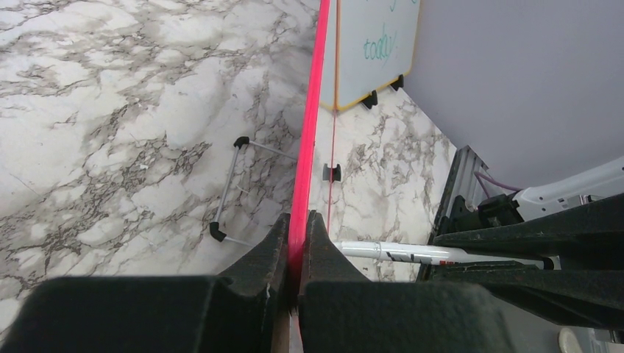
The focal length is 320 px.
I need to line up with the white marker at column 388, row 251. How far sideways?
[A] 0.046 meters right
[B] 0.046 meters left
[A]
